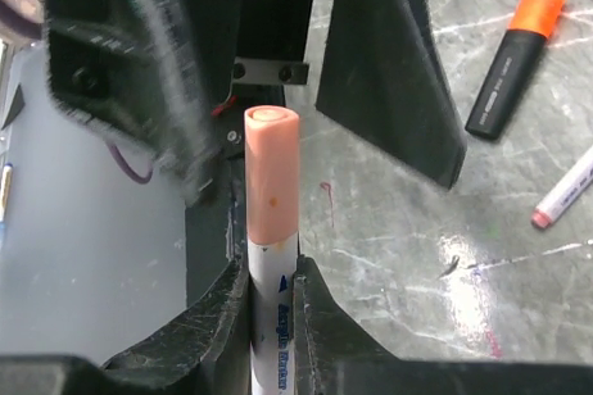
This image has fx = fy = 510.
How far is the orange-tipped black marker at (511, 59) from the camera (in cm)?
31.6
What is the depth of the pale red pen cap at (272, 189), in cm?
12.7
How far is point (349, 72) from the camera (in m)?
0.171
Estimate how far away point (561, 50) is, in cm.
32.7
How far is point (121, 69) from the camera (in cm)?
14.5
